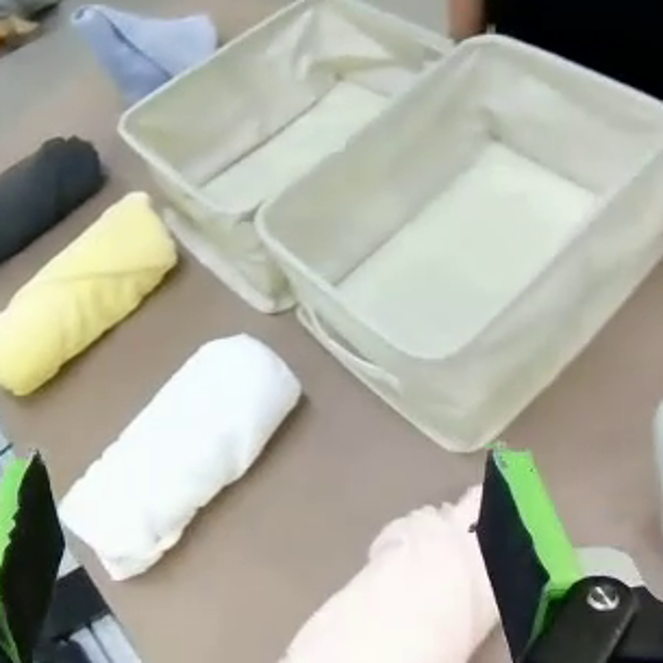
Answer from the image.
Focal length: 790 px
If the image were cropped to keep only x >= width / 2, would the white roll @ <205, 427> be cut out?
Yes
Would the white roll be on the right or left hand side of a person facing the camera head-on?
Right
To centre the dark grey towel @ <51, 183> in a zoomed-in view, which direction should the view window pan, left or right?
Left
